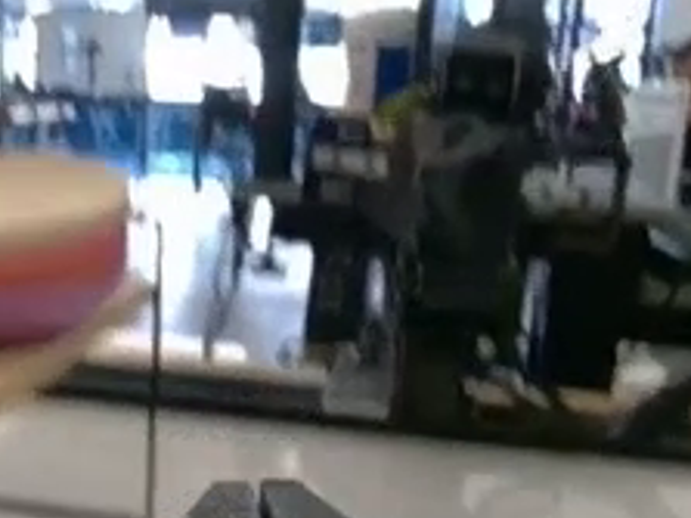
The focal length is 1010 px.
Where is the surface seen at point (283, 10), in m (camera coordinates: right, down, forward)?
(-0.076, -0.283, 1.192)

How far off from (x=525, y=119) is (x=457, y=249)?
104mm

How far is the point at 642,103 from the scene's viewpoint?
3.642 metres

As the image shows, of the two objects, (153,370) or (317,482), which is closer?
(317,482)

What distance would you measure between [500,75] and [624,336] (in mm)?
532

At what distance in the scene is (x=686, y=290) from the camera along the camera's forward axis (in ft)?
3.666

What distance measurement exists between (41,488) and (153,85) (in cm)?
447.4

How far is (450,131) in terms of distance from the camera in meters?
0.674

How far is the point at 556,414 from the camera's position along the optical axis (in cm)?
81.0

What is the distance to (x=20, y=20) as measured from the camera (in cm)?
482.6

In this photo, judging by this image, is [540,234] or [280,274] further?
[280,274]

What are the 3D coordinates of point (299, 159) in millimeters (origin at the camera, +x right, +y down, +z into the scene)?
(-59, -115, 1206)

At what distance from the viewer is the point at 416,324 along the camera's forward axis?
771 mm

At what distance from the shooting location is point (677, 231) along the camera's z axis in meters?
1.167

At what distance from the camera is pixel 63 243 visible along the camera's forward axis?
1.253ft

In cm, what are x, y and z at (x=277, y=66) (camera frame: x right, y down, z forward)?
(-8.3, -22.2, 120.0)

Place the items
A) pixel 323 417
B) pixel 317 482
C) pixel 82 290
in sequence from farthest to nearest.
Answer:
1. pixel 323 417
2. pixel 317 482
3. pixel 82 290

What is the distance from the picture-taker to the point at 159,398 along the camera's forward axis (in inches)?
30.91

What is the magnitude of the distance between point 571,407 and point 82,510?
41.5cm

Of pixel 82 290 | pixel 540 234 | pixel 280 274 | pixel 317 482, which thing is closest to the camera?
pixel 82 290

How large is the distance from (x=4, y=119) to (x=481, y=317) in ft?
14.839

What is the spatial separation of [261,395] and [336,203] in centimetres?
36.1

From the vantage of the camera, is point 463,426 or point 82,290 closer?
point 82,290
